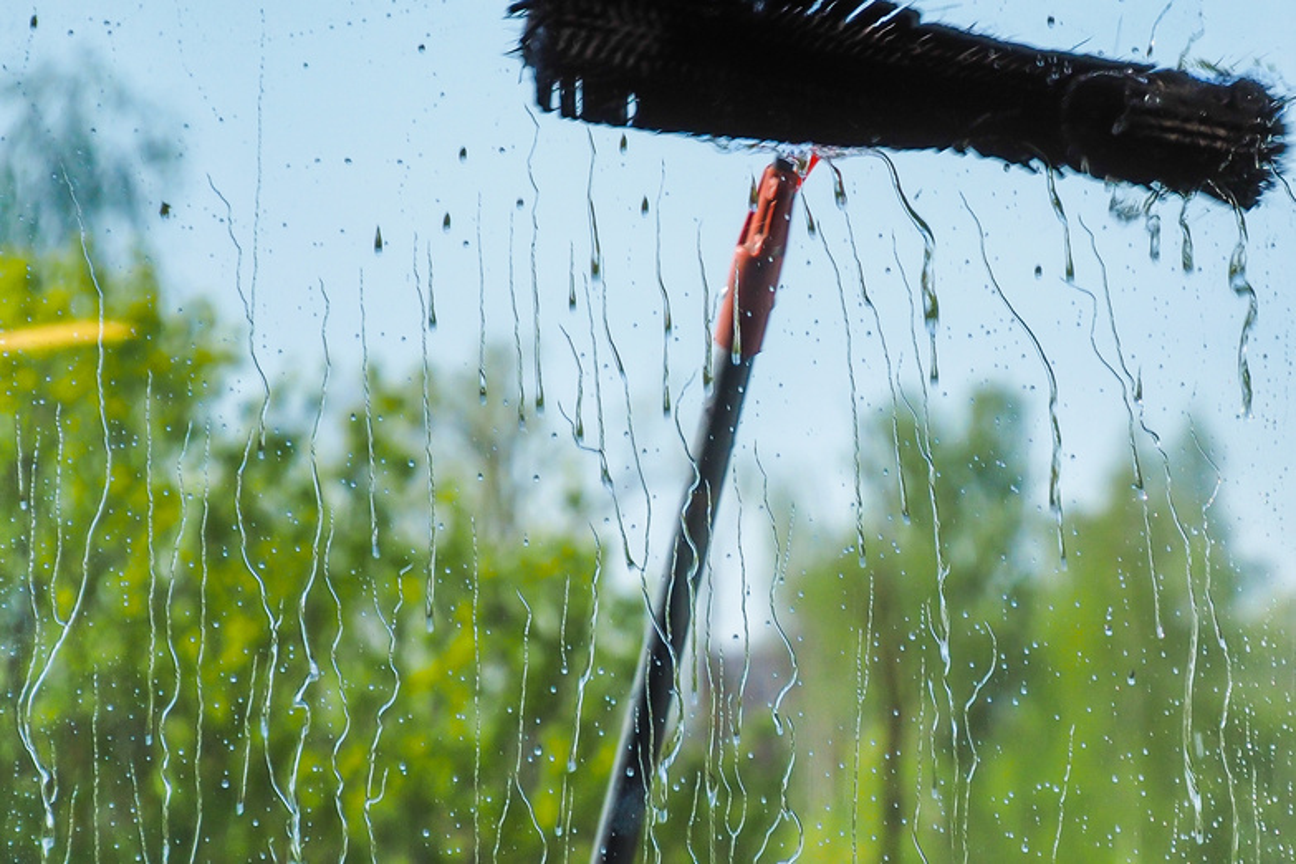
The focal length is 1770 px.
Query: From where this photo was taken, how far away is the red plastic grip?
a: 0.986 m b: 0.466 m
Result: a
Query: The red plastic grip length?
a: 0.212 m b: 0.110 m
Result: b
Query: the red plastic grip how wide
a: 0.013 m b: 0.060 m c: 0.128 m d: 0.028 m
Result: d
